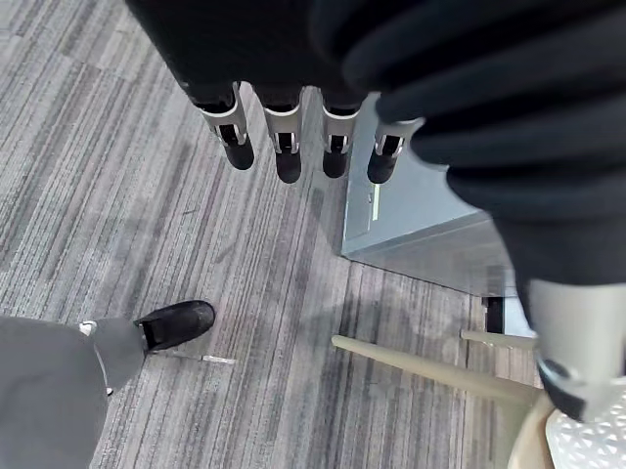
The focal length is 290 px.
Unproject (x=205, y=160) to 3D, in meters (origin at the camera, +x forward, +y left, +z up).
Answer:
(0.611, 0.239, 0.172)

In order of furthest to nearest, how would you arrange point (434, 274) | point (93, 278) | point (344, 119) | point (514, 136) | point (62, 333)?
point (434, 274) → point (93, 278) → point (62, 333) → point (344, 119) → point (514, 136)

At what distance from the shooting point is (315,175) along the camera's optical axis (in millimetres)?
704

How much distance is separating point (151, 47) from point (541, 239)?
0.81m

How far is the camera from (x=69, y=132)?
0.54 meters

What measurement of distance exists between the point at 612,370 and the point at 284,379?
59.0 cm

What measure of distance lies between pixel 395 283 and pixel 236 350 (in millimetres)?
403

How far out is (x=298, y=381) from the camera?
60.4 centimetres

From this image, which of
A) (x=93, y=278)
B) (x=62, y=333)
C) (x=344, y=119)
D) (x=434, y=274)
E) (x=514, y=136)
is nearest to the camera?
(x=514, y=136)

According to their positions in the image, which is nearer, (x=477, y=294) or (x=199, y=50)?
(x=199, y=50)

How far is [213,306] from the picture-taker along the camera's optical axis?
22.29 inches

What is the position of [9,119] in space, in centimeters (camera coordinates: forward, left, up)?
(51.3, 55.3, 22.0)

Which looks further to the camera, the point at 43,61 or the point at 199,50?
the point at 43,61

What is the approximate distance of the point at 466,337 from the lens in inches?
30.56

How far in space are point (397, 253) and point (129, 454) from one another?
0.58 metres

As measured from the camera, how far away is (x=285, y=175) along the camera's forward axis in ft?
0.57

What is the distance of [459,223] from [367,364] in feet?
1.36

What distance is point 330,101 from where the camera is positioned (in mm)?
124

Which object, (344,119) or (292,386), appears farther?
(292,386)

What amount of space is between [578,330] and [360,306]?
2.074 ft

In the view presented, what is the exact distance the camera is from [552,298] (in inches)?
2.66

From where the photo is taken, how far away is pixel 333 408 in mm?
621

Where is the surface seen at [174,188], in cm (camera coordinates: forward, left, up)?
(58.0, 28.8, 10.9)
